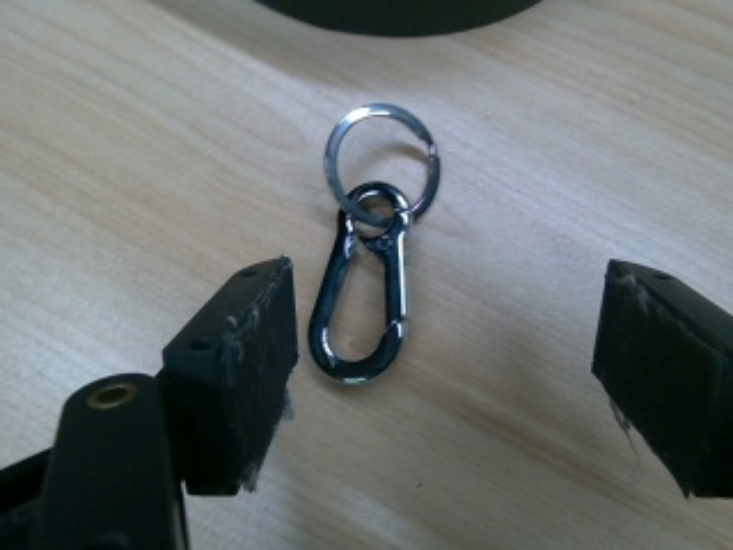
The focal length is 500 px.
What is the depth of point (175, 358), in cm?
6.5
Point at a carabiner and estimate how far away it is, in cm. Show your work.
Position in the image: (385, 246)
Edges: (343, 380), (395, 187)
Size in pixels = √((395 - 343)² + (380 - 187)²) = 200 px
Real size ≈ 4.8 cm
Distance = focal length · real size / size in pixels = 500 · 4.8 / 200 = 12.0 cm
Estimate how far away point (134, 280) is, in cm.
12.3
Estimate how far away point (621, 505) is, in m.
0.116
